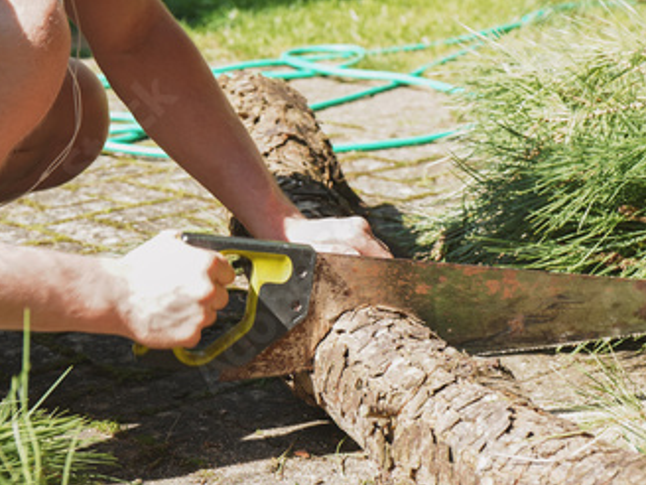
What width must the gripper clear to close on the yellow saw handle at (262, 300)? [meters] Number only. 0.11
Depth reading at the hand saw? [meters] Number only. 1.24
